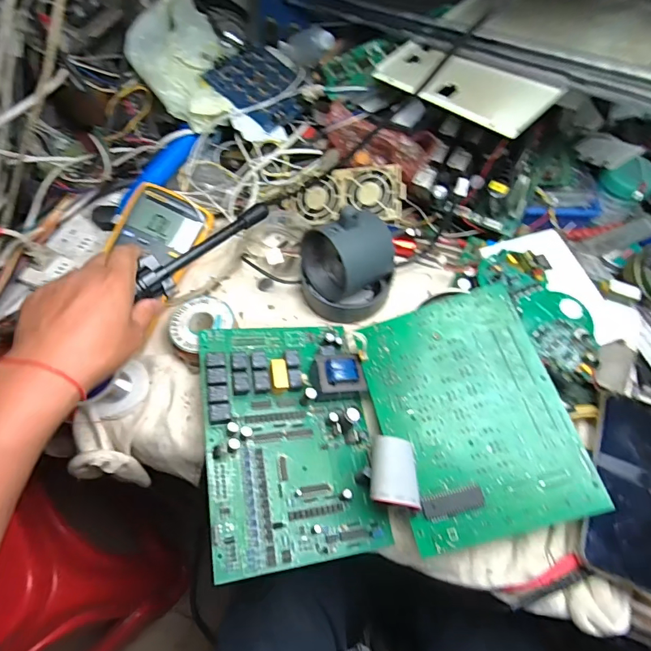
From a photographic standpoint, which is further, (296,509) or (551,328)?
(551,328)

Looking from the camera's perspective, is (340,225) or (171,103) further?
(171,103)

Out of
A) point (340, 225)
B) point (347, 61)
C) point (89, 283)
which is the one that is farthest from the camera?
point (347, 61)

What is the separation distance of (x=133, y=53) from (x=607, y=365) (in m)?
0.663

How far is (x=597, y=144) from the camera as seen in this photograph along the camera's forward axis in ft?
1.785

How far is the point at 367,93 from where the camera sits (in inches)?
20.19

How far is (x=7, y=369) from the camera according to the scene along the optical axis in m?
0.281

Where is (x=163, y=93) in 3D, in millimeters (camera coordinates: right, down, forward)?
(-205, -295, 550)

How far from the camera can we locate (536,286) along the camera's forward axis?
46.1cm

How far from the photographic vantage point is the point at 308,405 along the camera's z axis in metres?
0.439

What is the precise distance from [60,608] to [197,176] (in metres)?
0.640

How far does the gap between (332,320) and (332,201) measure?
0.148 meters

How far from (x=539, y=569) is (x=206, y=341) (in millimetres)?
373

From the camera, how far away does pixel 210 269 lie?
523mm

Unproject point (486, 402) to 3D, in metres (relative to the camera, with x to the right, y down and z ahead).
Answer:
(0.149, 0.071, 0.401)

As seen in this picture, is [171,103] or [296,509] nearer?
[296,509]

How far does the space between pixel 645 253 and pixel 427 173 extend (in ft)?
0.868

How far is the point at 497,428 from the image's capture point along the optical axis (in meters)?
0.390

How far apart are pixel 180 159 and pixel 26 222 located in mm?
200

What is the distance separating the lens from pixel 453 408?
404 mm

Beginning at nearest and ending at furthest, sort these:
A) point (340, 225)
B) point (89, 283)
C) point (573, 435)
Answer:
1. point (89, 283)
2. point (573, 435)
3. point (340, 225)

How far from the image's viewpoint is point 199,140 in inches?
21.98

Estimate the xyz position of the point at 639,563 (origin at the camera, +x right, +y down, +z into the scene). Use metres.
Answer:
(0.264, 0.200, 0.364)
